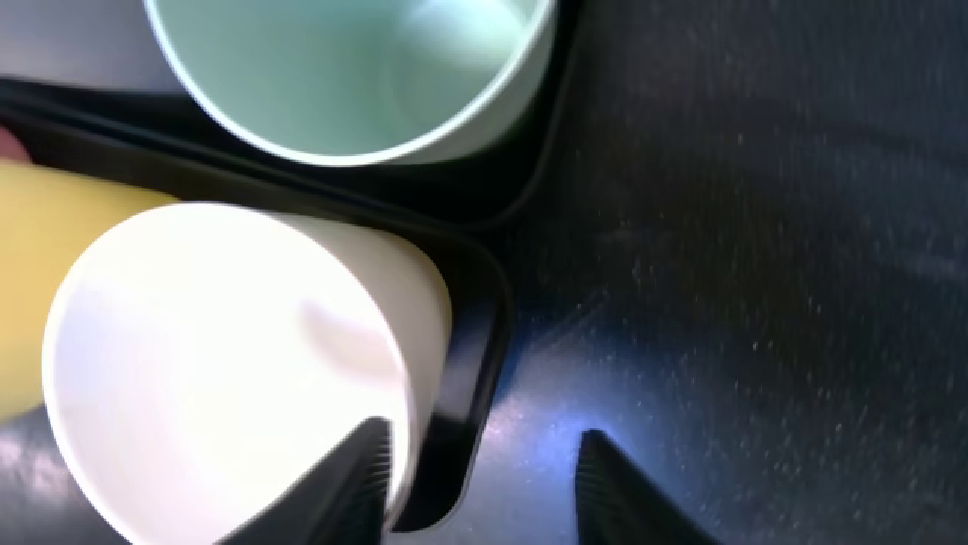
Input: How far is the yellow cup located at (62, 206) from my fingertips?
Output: 14.0 cm
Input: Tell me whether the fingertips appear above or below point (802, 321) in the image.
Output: below
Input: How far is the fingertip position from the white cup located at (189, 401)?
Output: 6.4 cm
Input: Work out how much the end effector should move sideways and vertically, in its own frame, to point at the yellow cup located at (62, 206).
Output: left: 12.2 cm and up: 2.7 cm
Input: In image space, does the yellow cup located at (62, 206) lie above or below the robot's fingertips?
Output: above
